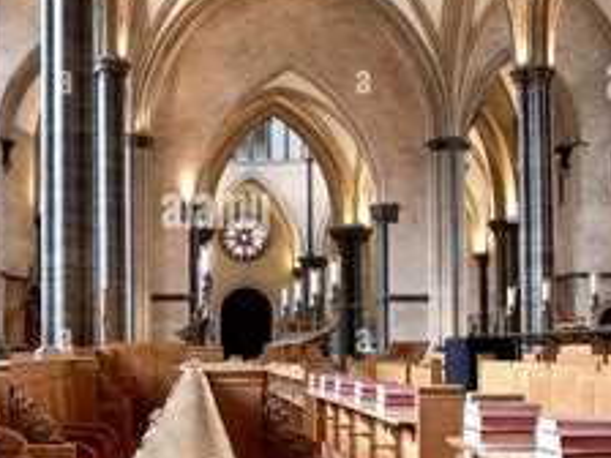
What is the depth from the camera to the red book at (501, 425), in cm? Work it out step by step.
Edges: (465, 425), (535, 424)
Physical size across the line of sight ~ 28.0 cm
Size in the image = sqrt((535 - 465)**2 + (425 - 424)**2) = 70 px
Focal length ~ 1070 px
Depth = focal length * physical size / size in the image = 1070 * 28.0 / 70 = 428.0 cm
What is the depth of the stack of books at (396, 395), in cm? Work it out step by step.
Edges: (377, 395), (415, 395)
Physical size across the line of sight ~ 28.6 cm
Size in the image = 415 - 377 = 38 px
Depth = focal length * physical size / size in the image = 1070 * 28.6 / 38 = 805.3 cm
